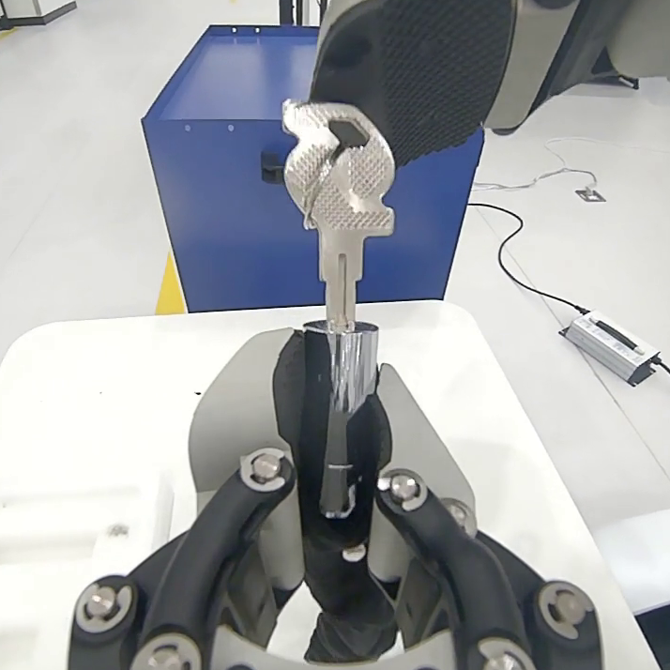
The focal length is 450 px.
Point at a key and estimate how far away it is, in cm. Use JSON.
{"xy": [339, 174], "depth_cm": 10.4}
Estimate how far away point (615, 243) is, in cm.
202.5
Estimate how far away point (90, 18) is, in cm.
494.7
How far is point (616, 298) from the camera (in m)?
1.724
